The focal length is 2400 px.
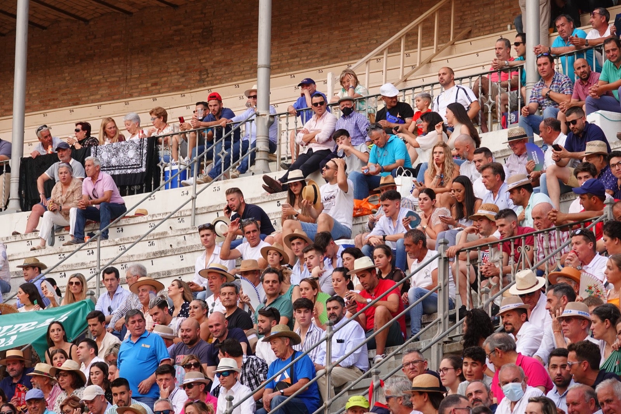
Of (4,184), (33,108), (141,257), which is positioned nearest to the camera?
(141,257)

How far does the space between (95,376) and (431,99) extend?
8449 mm

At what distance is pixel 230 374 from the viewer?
65.3 ft

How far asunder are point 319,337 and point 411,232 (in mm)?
1486

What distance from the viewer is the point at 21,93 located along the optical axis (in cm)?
3737

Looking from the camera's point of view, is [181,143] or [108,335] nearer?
[108,335]

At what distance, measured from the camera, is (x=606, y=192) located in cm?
2064

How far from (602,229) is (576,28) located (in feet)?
38.9

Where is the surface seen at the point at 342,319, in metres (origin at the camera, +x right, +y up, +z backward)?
(0.28, -0.97, -20.70)

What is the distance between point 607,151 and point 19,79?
1752 cm

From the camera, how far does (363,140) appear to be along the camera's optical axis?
29.6m

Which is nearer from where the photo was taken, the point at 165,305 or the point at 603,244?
the point at 603,244

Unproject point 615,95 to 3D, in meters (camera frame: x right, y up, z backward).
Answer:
(3.22, 1.18, -25.30)

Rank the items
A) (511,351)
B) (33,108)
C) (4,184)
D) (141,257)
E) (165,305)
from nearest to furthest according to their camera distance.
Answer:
(511,351) < (165,305) < (141,257) < (4,184) < (33,108)

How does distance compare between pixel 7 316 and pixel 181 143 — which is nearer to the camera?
pixel 7 316

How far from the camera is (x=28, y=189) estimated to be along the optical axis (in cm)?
3556

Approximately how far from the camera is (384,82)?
38.3 metres

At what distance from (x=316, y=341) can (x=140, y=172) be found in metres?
13.7

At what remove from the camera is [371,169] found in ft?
89.6

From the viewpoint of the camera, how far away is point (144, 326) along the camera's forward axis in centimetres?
2264

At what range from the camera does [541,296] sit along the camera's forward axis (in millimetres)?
18078

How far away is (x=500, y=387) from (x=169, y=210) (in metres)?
16.3

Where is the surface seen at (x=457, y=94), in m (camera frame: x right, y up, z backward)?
(1.78, 1.36, -29.03)
